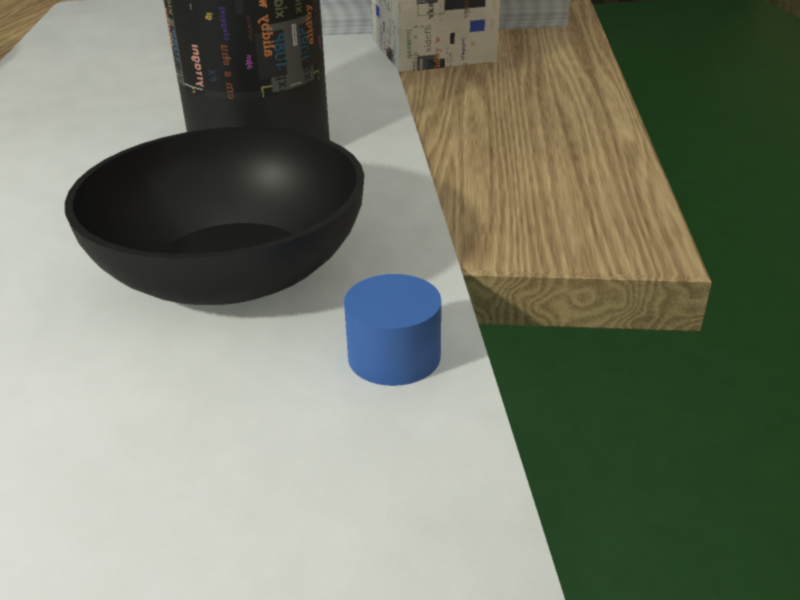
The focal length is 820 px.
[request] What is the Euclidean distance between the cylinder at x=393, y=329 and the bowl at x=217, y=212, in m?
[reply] 0.139
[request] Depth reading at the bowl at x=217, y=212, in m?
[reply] 0.366
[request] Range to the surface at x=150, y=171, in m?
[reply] 0.356
